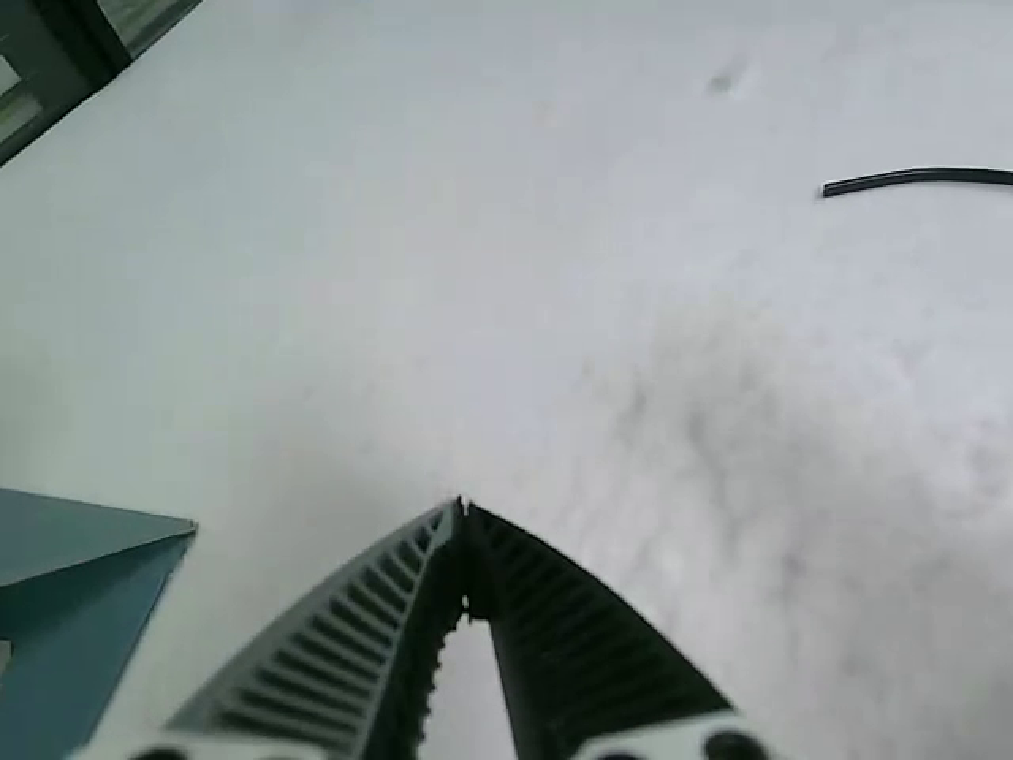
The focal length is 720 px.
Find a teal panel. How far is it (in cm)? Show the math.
Position in the image: (78, 588)
Edges: (98, 505), (98, 724)
Size in the image = 724 - 505 = 219 px
Real size ≈ 6.2 cm
Distance = focal length * real size / size in the image = 720 * 6.2 / 219 = 20.4 cm
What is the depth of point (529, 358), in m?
0.23
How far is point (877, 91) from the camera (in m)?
0.26
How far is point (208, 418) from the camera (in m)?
0.23
